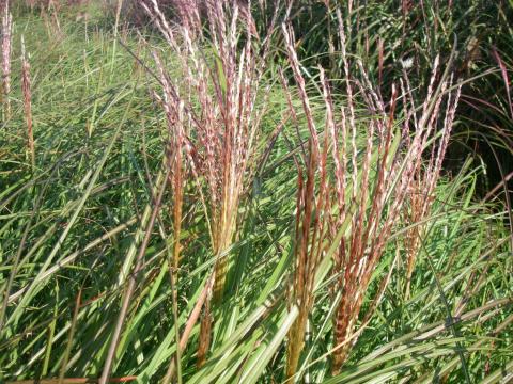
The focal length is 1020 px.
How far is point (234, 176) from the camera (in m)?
1.059
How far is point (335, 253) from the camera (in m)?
1.018
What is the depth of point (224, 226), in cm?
107.2
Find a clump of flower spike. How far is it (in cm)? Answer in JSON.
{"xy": [355, 194], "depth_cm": 96.9}
